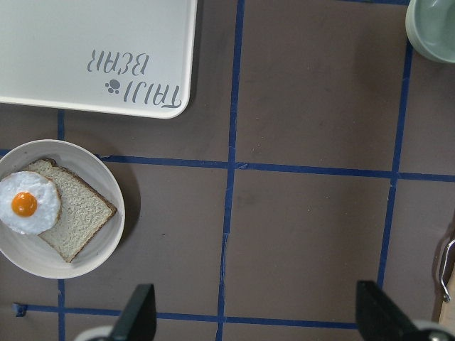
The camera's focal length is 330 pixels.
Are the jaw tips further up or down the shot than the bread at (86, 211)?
Down.
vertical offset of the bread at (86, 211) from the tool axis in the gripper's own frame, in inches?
Down: 1.1 in.
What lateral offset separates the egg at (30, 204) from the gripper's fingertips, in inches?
Left: 11.3 in.
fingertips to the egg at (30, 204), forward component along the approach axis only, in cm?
29.3 cm.
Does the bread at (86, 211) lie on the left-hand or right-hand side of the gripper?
Left.
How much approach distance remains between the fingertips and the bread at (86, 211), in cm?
30.5 cm.
